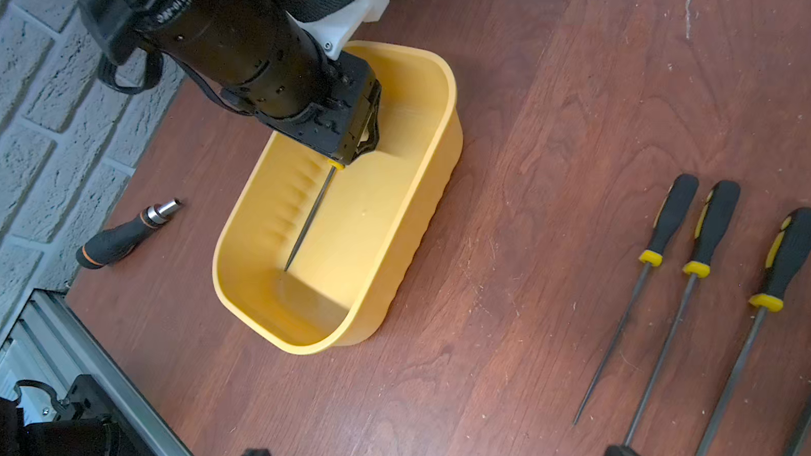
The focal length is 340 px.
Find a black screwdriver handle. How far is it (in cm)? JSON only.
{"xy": [788, 254], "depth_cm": 20.5}
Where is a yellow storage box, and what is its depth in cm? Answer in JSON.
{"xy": [314, 307], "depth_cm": 32.5}
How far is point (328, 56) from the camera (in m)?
0.248
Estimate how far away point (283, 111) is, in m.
0.240
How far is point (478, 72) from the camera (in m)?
0.330
